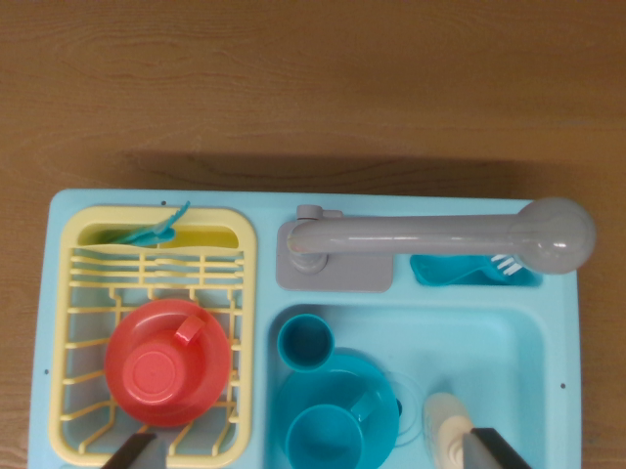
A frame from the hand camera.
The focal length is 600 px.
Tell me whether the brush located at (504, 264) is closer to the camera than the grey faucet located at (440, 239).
Nope
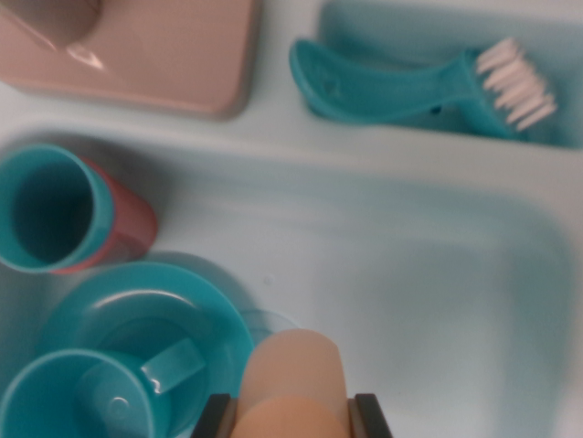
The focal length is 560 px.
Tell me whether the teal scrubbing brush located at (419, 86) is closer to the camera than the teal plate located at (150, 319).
Yep
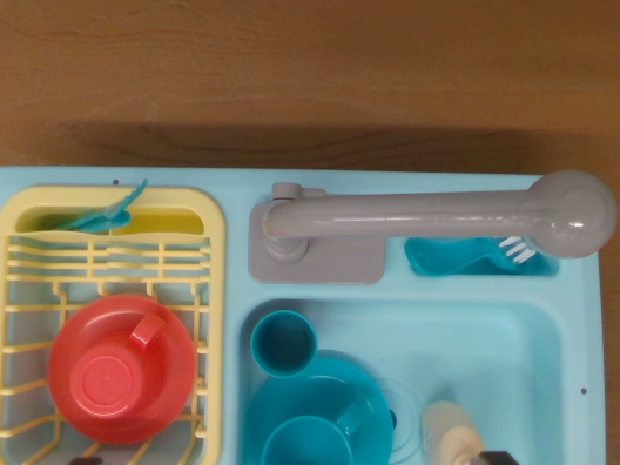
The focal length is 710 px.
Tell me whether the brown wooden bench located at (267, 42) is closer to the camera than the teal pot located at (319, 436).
Nope
